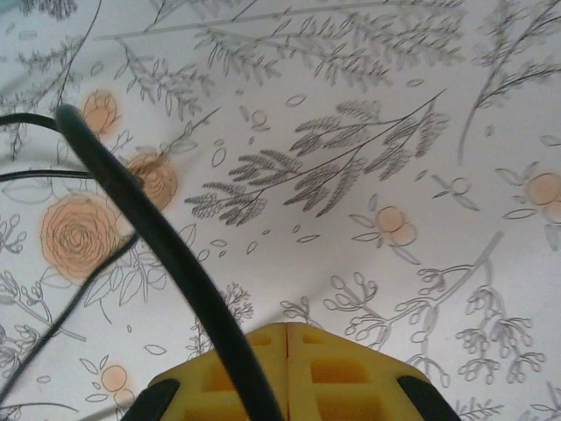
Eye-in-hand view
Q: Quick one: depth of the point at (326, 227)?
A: 13.8cm
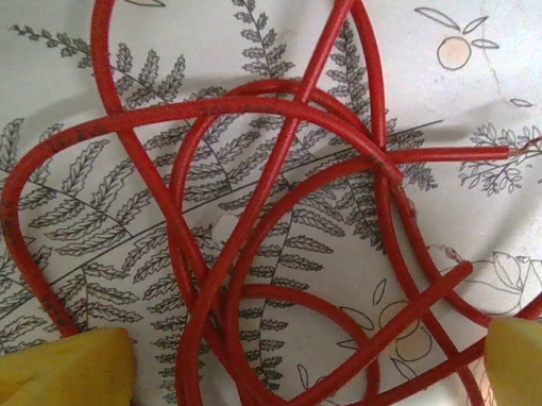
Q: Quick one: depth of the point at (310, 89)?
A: 8.6cm
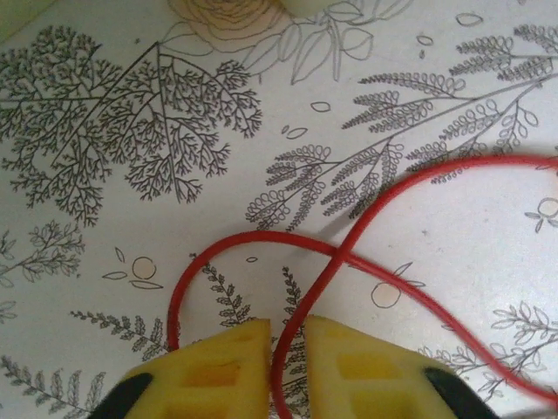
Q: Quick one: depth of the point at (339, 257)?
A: 9.8cm
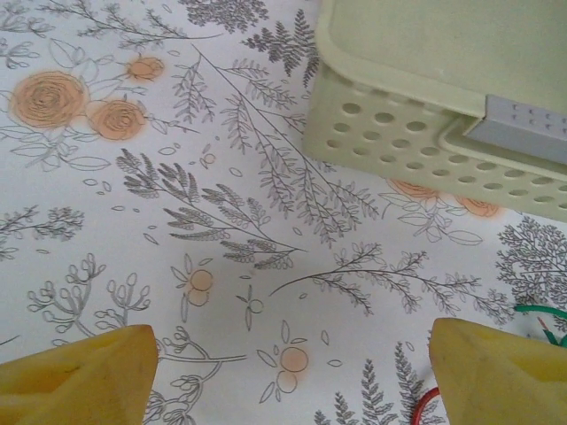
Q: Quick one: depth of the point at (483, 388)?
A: 7.0cm
